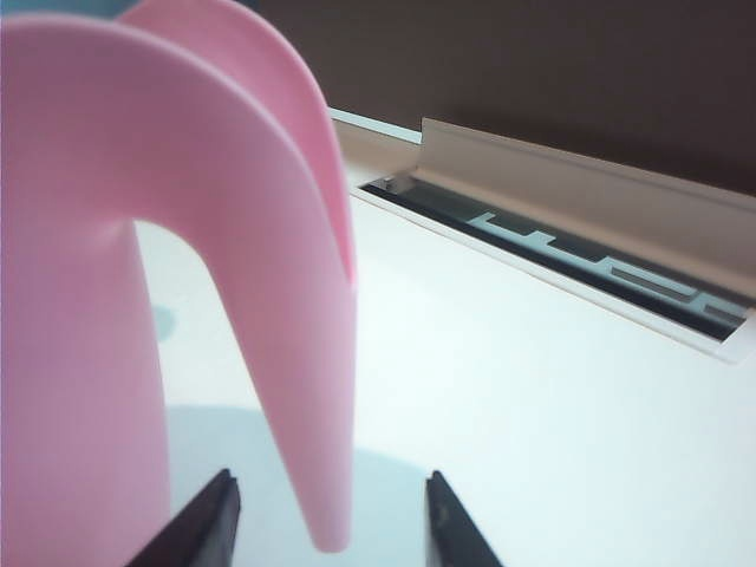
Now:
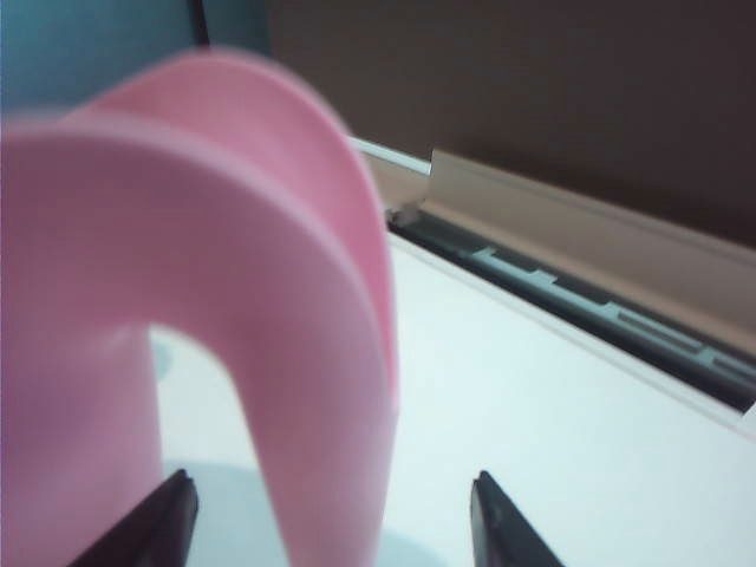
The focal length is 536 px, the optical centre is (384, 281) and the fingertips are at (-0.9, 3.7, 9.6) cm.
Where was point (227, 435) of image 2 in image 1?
[228, 381]
